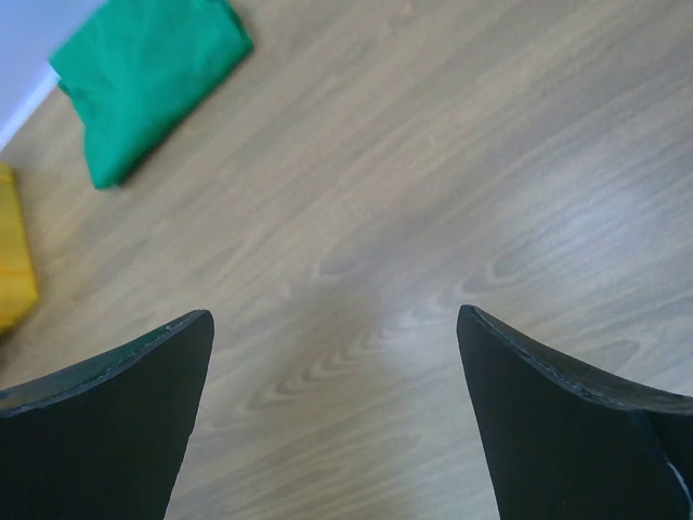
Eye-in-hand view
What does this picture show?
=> A robot gripper's two dark fingers are over a wood-grain surface, with a folded green cloth near the top left and part of a yellow item at the left edge.
So how far away from us is point (x=545, y=501) in this picture? Report lengths in inches. Answer in JSON.
=> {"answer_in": 3.3}
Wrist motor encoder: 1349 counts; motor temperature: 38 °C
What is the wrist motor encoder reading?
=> The wrist motor encoder reads 1349 counts.
How far does the camera sit from point (x=214, y=204)? Report lengths in inches. Answer in JSON.
=> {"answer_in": 16.2}
What's the distance to point (x=125, y=417) from the camera position? Report lengths in inches. Answer in JSON.
=> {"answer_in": 3.6}
is point (x=541, y=427) more distant from the lens than the green t-shirt at (x=146, y=76)
Answer in JSON.
=> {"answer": false}
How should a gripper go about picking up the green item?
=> Pinch the soft fabric gently and lift it slowly so it stays folded.
